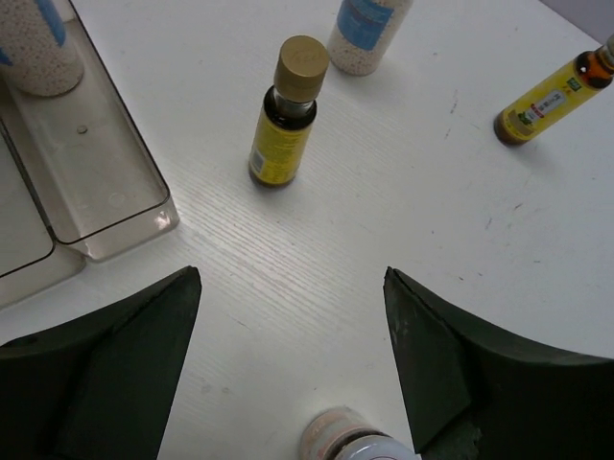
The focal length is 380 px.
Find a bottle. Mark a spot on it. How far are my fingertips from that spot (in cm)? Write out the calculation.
Where the fingertips would meet: pixel (291, 277), depth ≈ 14.9 cm
Bottle: pixel (289, 110), depth ≈ 24.0 cm
Ahead = object depth - fingertip depth = 24.0 - 14.9 = 9.1 cm
Right of the fingertips ≈ -0.5 cm
Down from the fingertips ≈ -9.7 cm
Straight-line distance = sqrt(ahead^2 + right^2 + down^2) = sqrt(9.1^2 + (-0.5)^2 + (-9.7)^2) = 13.3 cm
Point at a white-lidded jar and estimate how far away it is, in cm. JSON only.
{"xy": [367, 24], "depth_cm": 33.2}
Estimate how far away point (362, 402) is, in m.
0.313
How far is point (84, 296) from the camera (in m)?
0.289
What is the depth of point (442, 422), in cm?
8.6
